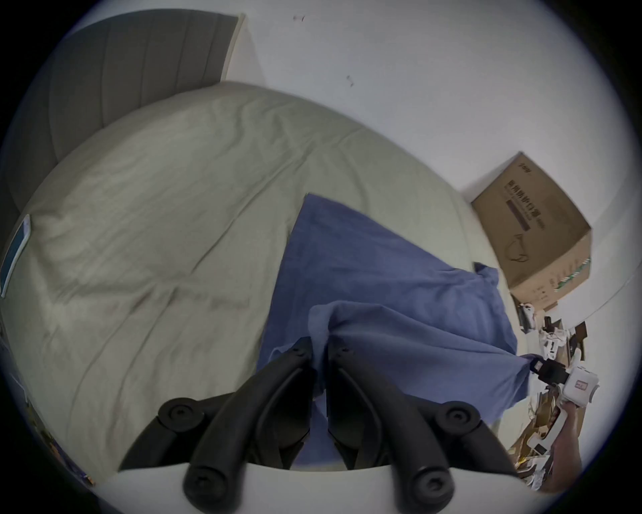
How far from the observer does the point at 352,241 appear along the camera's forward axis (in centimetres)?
25.3

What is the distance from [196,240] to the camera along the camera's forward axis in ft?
0.56

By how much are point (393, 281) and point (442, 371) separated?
151mm

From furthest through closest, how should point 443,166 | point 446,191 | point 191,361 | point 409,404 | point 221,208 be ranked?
1. point 443,166
2. point 446,191
3. point 221,208
4. point 191,361
5. point 409,404

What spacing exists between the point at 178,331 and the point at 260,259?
0.350 feet

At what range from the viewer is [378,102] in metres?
0.63

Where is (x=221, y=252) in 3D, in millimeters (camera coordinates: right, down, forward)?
(-101, -6, 175)

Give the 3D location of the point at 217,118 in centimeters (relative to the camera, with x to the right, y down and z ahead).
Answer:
(-23.8, -31.8, 31.5)

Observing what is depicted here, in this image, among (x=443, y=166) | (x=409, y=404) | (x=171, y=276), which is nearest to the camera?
(x=409, y=404)

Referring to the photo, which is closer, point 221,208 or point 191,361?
point 191,361

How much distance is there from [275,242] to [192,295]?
10.4 centimetres

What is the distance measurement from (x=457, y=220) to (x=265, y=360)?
68.0 centimetres

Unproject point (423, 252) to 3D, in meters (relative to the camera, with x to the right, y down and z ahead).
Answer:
(0.182, -0.009, 0.310)

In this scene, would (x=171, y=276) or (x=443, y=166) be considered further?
(x=443, y=166)

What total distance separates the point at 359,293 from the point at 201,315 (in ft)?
0.54

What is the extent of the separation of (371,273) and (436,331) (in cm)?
12.8

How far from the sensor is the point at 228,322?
5.70 inches

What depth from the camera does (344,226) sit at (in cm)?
26.5

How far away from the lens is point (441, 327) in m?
0.23

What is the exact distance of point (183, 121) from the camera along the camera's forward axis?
27.2cm

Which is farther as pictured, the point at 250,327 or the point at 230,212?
the point at 230,212

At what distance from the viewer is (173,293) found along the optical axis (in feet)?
0.44

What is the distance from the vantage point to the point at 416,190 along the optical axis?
18.82 inches
